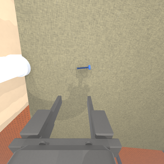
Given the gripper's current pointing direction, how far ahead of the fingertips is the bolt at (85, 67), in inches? 7.3 in.
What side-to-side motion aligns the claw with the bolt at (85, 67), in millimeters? Right by 28 mm.
